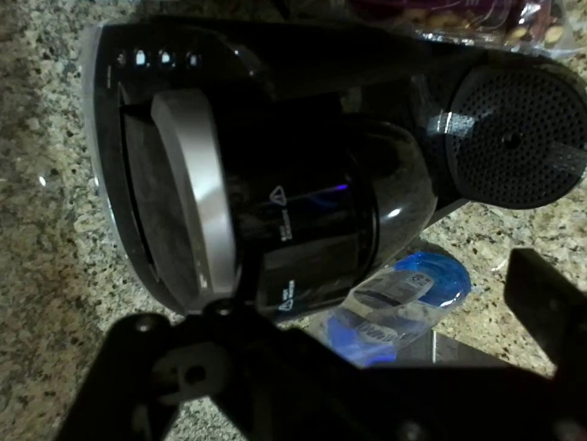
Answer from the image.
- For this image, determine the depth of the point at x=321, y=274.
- 21.4 centimetres from the camera.
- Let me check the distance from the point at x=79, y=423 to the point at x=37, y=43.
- About 41.3 centimetres, straight-line.
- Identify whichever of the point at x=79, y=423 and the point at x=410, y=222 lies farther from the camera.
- Looks like the point at x=410, y=222.
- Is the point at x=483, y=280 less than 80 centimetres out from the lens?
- yes
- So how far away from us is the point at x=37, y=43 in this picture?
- I'd say 39.6 centimetres.
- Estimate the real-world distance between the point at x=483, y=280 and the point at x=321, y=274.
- Roughly 32.9 centimetres in a straight line.
